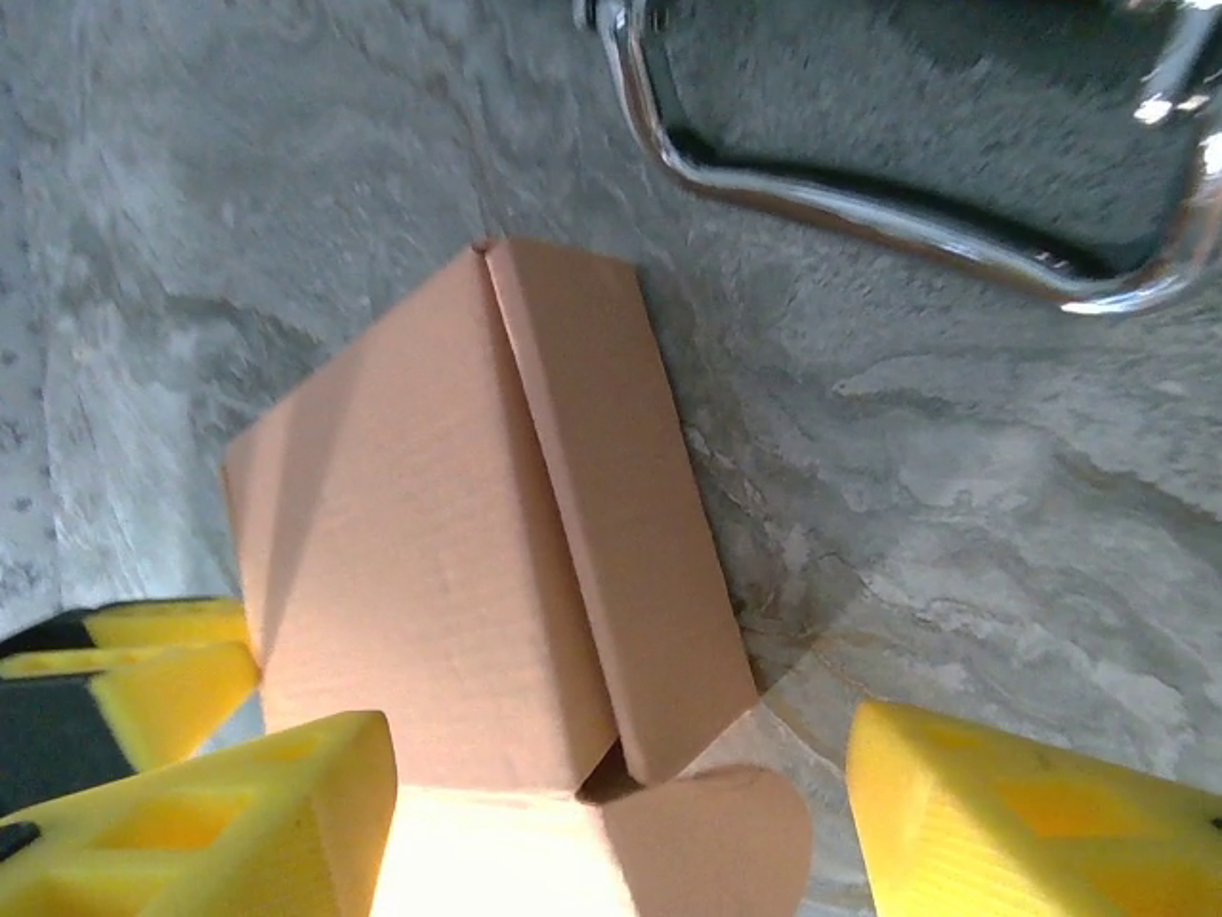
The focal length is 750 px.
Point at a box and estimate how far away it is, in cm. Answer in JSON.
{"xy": [478, 558], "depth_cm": 14.2}
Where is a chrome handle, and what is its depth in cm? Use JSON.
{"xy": [913, 220], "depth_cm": 11.9}
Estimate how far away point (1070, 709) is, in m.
0.120
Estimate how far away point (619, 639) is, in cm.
13.0
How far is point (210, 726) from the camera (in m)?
0.210
